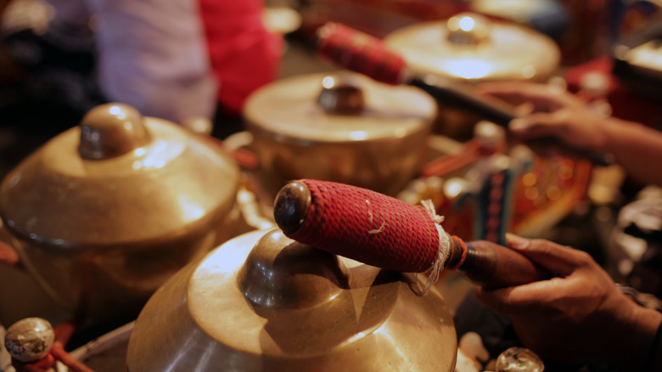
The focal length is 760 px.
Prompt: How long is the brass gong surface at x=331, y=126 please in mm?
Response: Along its longest axis, the brass gong surface at x=331, y=126 measures 201 mm.

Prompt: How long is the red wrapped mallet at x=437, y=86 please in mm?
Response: Along its longest axis, the red wrapped mallet at x=437, y=86 measures 337 mm.

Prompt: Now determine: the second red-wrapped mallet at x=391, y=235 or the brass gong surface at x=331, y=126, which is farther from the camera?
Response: Between the second red-wrapped mallet at x=391, y=235 and the brass gong surface at x=331, y=126, the more distant from the lens is the brass gong surface.

